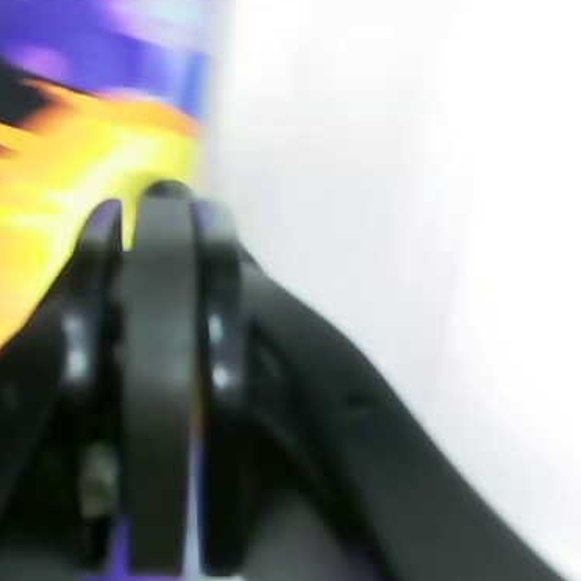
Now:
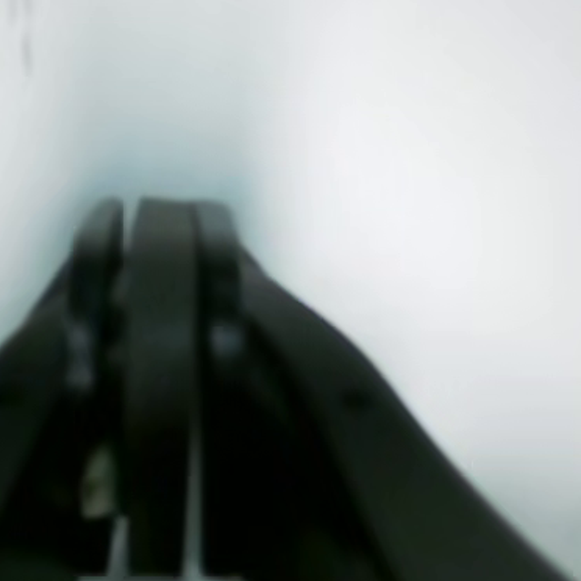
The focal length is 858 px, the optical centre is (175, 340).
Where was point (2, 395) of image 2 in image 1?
on the gripper
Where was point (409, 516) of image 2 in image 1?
on the gripper
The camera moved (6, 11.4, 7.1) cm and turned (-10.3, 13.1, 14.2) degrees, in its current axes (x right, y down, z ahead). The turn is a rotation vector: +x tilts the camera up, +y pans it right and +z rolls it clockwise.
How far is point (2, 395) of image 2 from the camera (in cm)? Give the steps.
Same point in image 1: it moves with the camera, so can't triangulate
Estimated depth ≈ 8.6 cm
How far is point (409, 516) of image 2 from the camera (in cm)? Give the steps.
Same point in image 1: it moves with the camera, so can't triangulate
Estimated depth ≈ 6.9 cm
